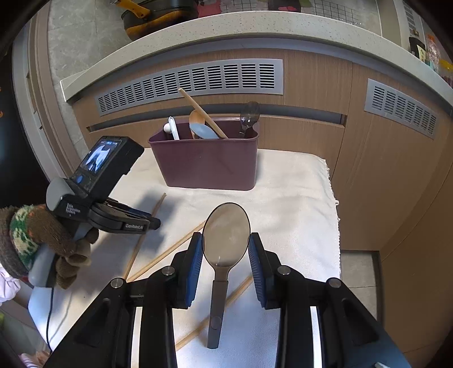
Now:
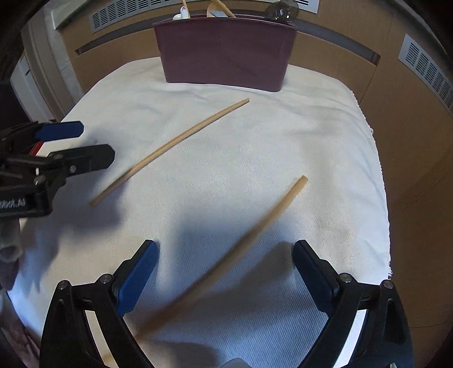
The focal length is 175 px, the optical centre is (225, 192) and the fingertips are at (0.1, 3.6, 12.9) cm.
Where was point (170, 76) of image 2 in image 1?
[169, 182]
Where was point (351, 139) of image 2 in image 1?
[308, 227]
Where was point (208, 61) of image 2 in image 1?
[195, 172]
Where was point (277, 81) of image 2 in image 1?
[250, 181]
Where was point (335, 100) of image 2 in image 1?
[300, 186]
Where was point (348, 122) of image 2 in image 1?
[307, 210]
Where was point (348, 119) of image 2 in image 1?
[308, 206]
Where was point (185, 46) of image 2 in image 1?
[176, 161]
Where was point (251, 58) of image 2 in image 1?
[226, 168]
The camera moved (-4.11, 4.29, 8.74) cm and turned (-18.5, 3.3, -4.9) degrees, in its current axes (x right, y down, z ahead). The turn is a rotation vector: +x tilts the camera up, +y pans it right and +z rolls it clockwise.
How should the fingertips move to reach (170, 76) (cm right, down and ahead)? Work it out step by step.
Match in image 1: (169, 182)
Lens distortion: too large to triangulate
Depth ≈ 21.3 cm
Right of the camera ≈ -8.3 cm
Down from the camera ≈ -17.6 cm
Offset = (right, down, depth) − fingertips = (-8.3, -17.6, 21.3) − (0.1, 3.6, 12.9) = (-8.4, -21.2, 8.4) cm
Would closing now pinch that exact spot? no
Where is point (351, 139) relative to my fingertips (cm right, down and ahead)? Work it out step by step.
Match in image 1: (308, 227)
Lens distortion: too large to triangulate
Depth ≈ 15.6 cm
Right of the camera ≈ 14.5 cm
Down from the camera ≈ -6.1 cm
Offset = (right, down, depth) − fingertips = (14.5, -6.1, 15.6) − (0.1, 3.6, 12.9) = (14.4, -9.7, 2.7) cm
Would closing now pinch that exact spot? no
